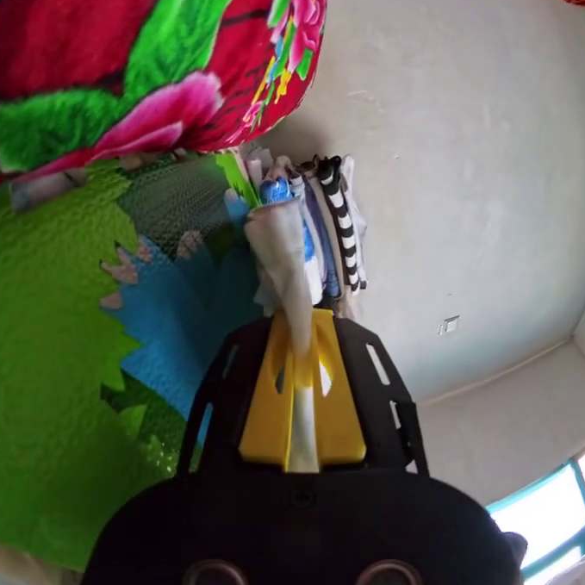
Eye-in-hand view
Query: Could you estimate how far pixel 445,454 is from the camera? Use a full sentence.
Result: The scene depth at pixel 445,454 is 197 centimetres.
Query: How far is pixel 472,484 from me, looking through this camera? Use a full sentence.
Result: Pixel 472,484 has a depth from the camera of 158 centimetres.
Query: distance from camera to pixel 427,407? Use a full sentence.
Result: In this image, the depth of pixel 427,407 is roughly 246 centimetres.
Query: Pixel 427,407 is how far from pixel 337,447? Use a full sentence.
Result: A straight line from pixel 337,447 to pixel 427,407 would be 319 centimetres long.
